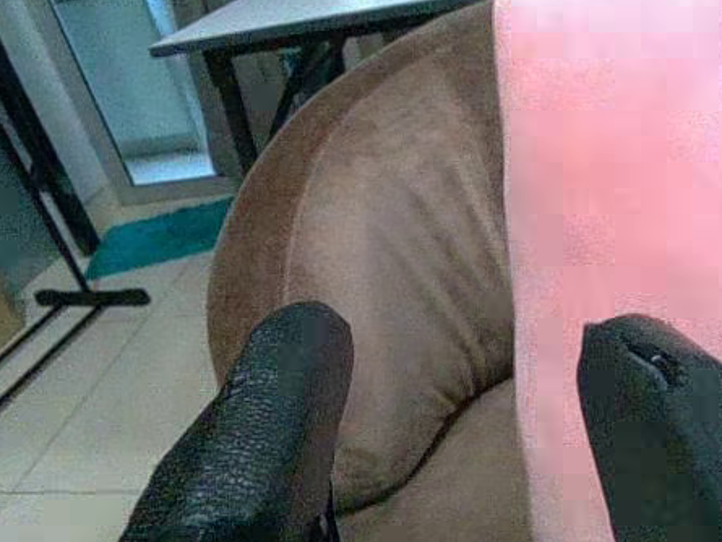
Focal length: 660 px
In this image, the depth of the surface at (281, 409) is roughly 68 mm.
The distance from the camera to the surface at (232, 276) is 561 mm.
The 3D distance between the surface at (412, 351) and the surface at (281, 409) comes to 547 mm.
The surface at (456, 116) is at a depth of 651 mm.
Going straight from the surface at (417, 391) to the surface at (409, 2) covers 488 mm.
